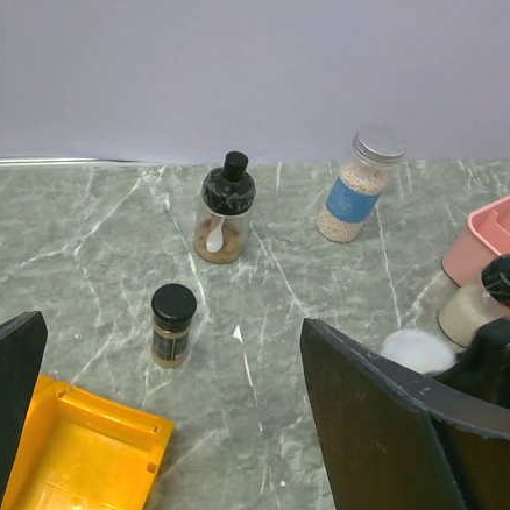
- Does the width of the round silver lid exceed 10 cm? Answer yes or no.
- no
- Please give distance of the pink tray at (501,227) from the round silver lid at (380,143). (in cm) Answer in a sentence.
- In the real scene, the pink tray at (501,227) and the round silver lid at (380,143) are separated by 20.5 cm, point to point.
